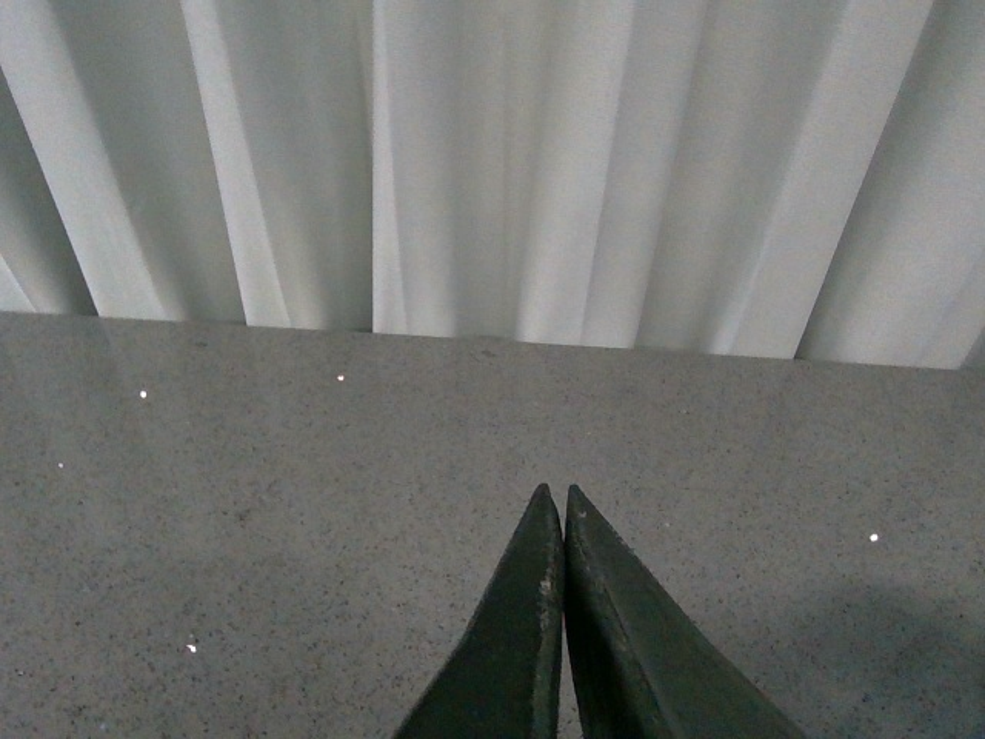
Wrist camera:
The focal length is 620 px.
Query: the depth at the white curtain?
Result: Roughly 53.0 centimeters.
